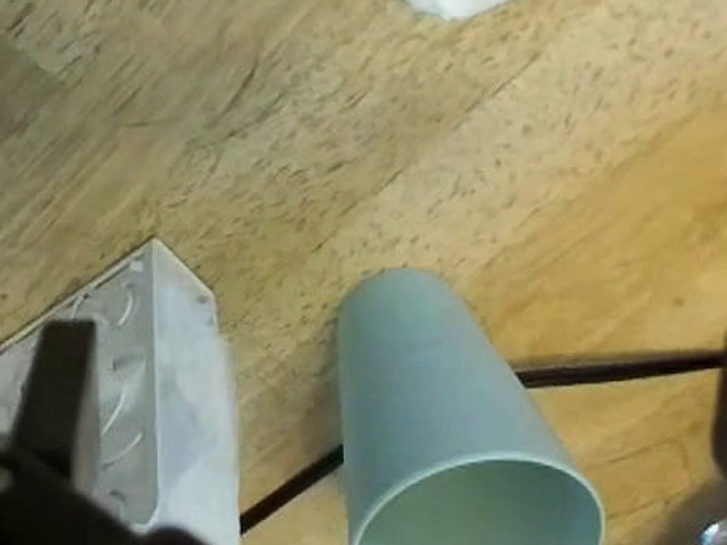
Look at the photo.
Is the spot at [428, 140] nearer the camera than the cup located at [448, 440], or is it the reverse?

The cup located at [448, 440].

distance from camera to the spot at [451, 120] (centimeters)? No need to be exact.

46 cm.

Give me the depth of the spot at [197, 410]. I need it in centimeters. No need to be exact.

40 cm.

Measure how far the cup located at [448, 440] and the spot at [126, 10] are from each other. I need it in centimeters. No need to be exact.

19 cm.

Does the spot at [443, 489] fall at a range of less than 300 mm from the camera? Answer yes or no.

No.

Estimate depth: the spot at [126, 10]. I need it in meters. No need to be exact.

0.41 m.

